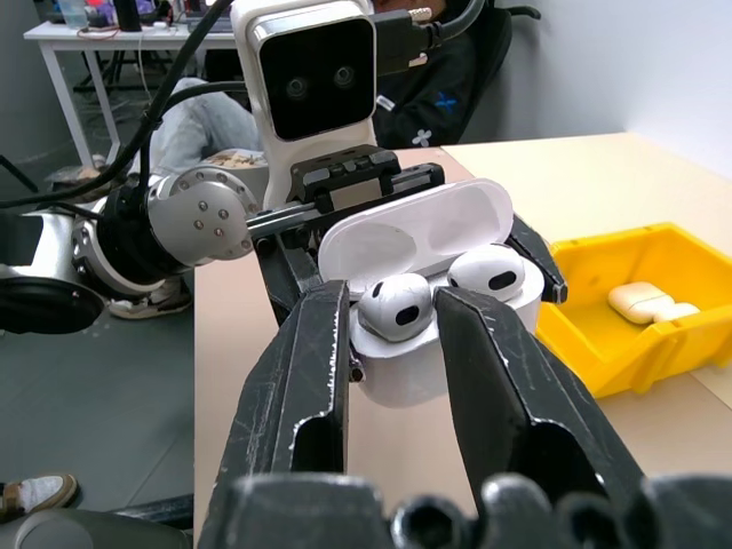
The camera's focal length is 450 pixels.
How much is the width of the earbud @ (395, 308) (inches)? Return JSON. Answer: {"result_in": 0.7}
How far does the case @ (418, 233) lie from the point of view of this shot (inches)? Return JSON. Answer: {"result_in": 4.7}
